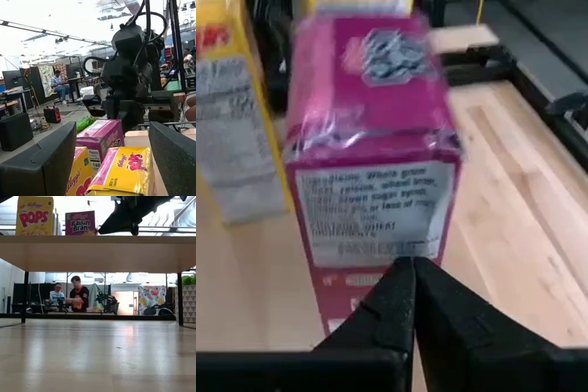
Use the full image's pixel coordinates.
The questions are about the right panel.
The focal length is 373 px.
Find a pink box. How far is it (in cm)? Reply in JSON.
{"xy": [368, 151], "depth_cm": 8.6}
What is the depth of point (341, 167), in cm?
8.7
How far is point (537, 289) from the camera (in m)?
0.352
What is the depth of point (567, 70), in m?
2.218
